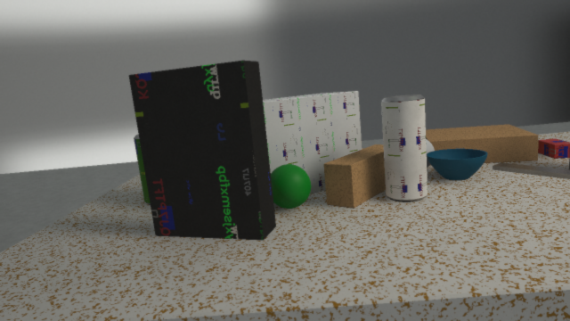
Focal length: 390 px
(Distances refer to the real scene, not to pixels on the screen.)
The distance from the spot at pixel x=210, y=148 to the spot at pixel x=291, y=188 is 12 centimeters.
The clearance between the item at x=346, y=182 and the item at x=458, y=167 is 4 centimeters.
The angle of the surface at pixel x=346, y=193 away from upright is 0°.
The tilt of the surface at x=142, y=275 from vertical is 90°.
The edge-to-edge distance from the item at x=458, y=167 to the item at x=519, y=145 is 5 centimeters.
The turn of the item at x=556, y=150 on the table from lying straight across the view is 84°.
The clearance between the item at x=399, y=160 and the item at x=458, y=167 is 5 centimeters.
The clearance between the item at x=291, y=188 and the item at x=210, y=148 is 4 centimeters.
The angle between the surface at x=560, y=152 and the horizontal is 90°.
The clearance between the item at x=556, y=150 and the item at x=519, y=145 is 2 centimeters.
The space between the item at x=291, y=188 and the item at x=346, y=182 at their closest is 2 centimeters.
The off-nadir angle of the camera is 79°.
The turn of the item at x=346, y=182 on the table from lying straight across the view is 50°.
